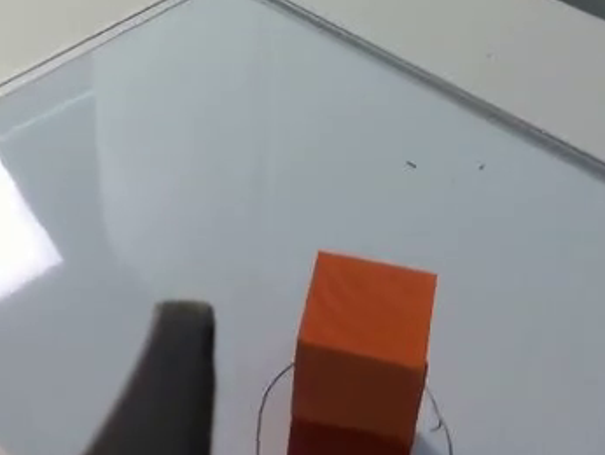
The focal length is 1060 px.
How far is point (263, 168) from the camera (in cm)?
64.2
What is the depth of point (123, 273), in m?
0.571
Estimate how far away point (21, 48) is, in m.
0.742
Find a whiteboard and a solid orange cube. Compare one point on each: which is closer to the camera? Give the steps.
Whiteboard: pixel (219, 140), depth: about 66.2 cm
Solid orange cube: pixel (366, 315), depth: about 41.8 cm
Comparison: 41.8 < 66.2
Answer: solid orange cube
